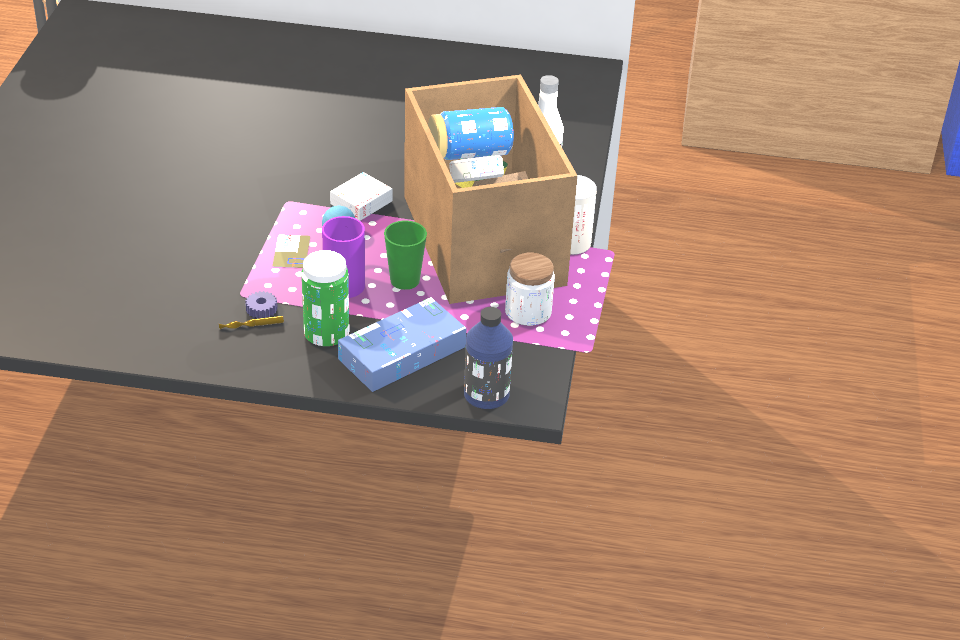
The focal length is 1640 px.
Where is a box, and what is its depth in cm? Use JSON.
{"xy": [362, 195], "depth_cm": 280.7}
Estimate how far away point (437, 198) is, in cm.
260.6
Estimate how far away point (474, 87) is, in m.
2.74
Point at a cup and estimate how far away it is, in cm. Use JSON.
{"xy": [405, 253], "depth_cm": 260.3}
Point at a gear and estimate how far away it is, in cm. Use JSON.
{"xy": [261, 304], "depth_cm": 259.5}
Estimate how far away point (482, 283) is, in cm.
263.1
